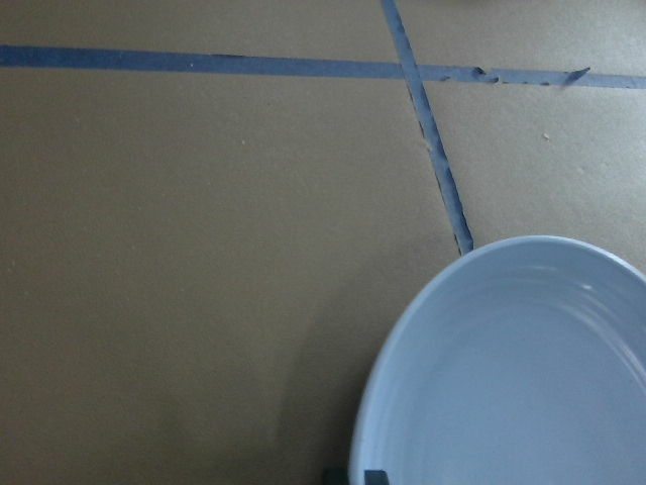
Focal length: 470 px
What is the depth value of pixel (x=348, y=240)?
20.5 cm or so.

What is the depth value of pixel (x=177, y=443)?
15.6 cm or so.

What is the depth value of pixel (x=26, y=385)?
14.7 cm or so.

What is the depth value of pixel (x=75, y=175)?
17.4 cm or so.

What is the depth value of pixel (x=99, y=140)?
18.2 cm or so.

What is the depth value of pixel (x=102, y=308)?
16.2 cm or so.

